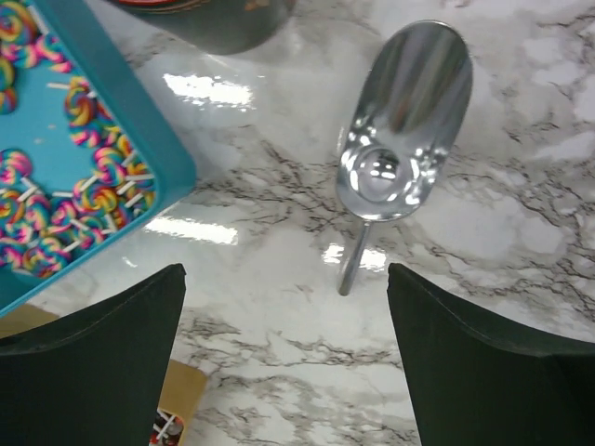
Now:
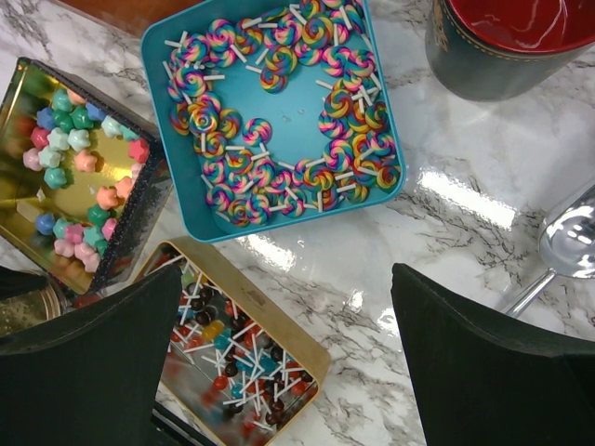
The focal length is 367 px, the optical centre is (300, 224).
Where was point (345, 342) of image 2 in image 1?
[211, 354]
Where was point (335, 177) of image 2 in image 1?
[117, 192]
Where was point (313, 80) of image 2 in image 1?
[45, 84]
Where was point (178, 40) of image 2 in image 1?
out of view
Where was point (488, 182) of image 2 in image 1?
[283, 142]
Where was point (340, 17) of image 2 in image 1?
out of view
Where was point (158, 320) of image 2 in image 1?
on the gripper
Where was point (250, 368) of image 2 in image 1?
hidden
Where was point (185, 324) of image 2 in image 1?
hidden
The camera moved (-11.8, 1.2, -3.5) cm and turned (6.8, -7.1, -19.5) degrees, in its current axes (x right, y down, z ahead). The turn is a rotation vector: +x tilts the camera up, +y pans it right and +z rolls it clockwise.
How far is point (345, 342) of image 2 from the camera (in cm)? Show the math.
Same point in image 1: (211, 354)
Lens distortion: small
With the camera's turn undone = (211, 354) rotated by (-6.8, 7.1, 19.5) degrees = (208, 369)
Disparity in x = 208 − 345 = -137 px
Pixels from centre = 208 − 300 = -92 px
Depth = (focal length × move right − pixels from centre × move ahead) / disparity = (367 × (-11.8) − (-92) × (-3.5)) / (-137) = (-4330.6 − 322) / (-137) = -4652.6 / (-137) = 34.0 cm
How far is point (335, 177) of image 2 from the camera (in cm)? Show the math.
Same point in image 1: (117, 192)
Lens distortion: small
With the camera's turn undone = (117, 192) rotated by (-6.8, 7.1, 19.5) degrees = (184, 187)
Disparity in x = 184 − 335 = -151 px
Pixels from centre = 184 − 300 = -116 px
Depth = (focal length × move right − pixels from centre × move ahead) / disparity = (367 × (-11.8) − (-116) × (-3.5)) / (-151) = (-4330.6 − 406) / (-151) = -4736.6 / (-151) = 31.4 cm
